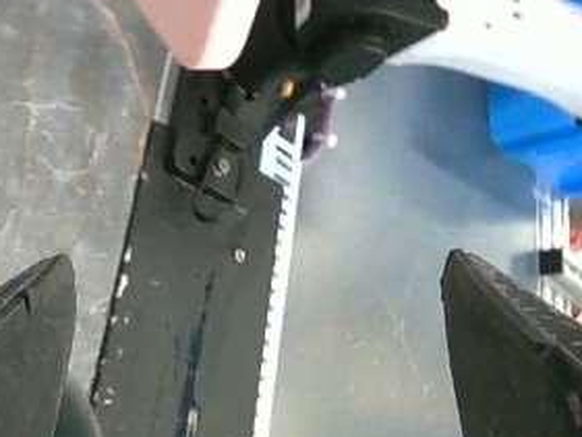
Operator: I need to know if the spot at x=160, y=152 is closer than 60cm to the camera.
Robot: Yes
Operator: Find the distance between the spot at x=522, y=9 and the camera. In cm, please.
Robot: It's 47.1cm away.
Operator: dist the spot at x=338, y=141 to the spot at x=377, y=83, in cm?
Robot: About 8.5cm.
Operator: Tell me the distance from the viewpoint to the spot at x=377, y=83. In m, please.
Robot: About 0.659m.
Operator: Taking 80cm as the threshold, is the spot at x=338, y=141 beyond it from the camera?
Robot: No
